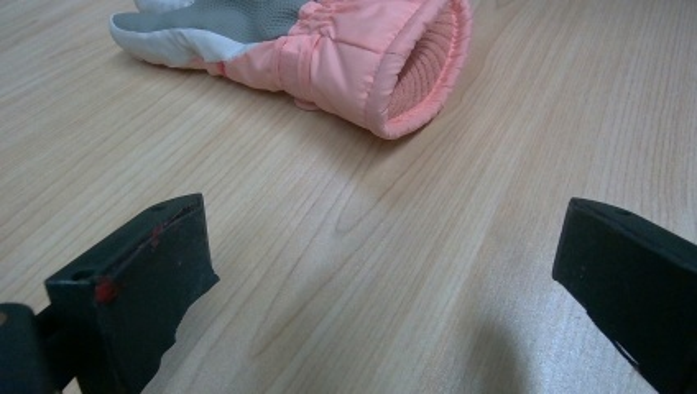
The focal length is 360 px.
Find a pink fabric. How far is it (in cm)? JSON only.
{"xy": [367, 61], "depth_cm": 13.2}
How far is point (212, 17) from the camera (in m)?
0.175
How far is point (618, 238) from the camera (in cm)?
7.1
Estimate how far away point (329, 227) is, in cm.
13.5
